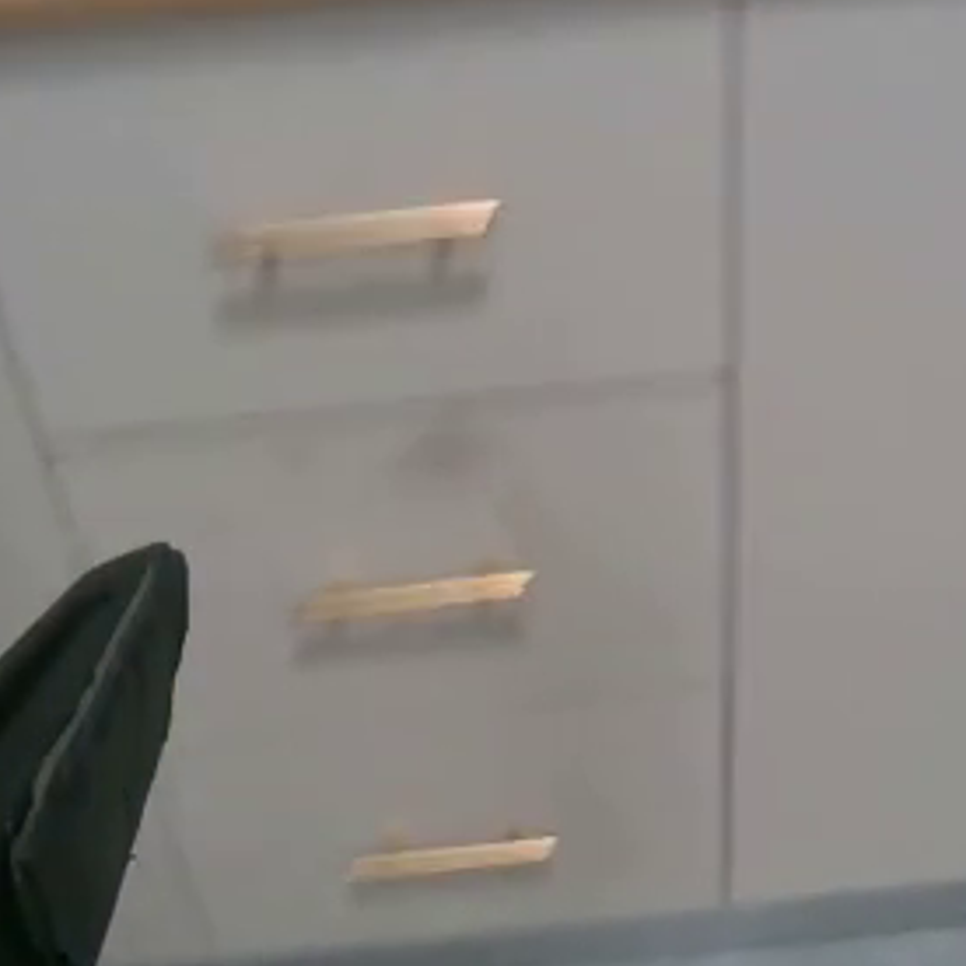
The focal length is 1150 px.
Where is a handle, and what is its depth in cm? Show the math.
Position in the image: (446, 222)
Edges: (217, 248), (496, 219)
Apparent size = √((496 - 217)² + (248 - 219)²) = 281 px
Actual size ≈ 15.3 cm
Depth = focal length · actual size / apparent size = 1150 · 15.3 / 281 = 62.6 cm
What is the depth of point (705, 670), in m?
0.829
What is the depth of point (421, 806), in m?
0.874
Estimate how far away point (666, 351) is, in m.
0.691
